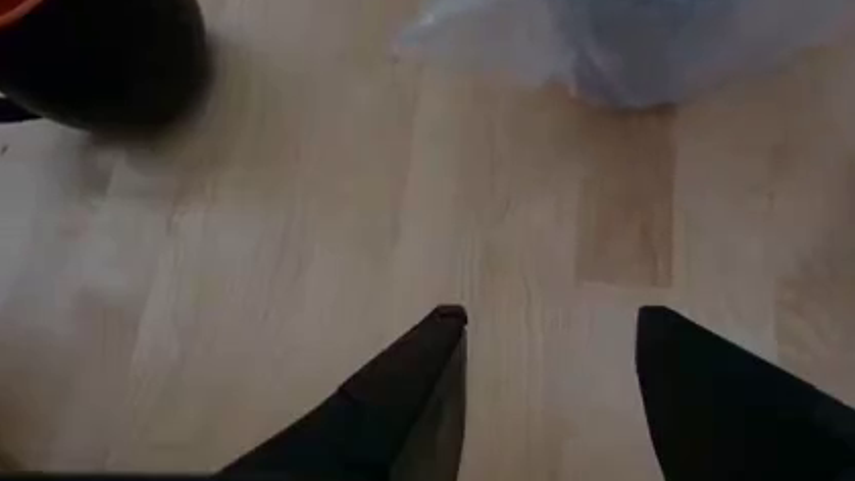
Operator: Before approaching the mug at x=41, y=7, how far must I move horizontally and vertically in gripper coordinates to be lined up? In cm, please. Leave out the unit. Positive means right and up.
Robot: (-19.7, 4.7)
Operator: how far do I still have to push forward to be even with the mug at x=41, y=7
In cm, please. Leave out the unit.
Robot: 19.0
